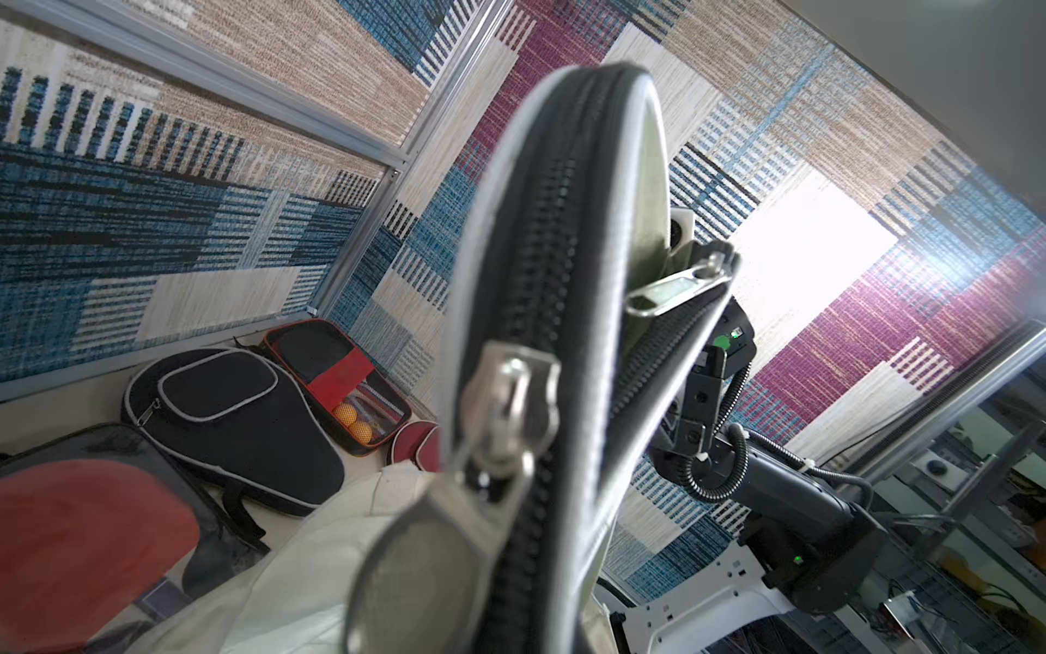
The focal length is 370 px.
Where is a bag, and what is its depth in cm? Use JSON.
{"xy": [361, 410], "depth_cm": 65.0}
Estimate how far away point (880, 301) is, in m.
0.616
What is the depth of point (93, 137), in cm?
33.7
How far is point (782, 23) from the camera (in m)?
0.578
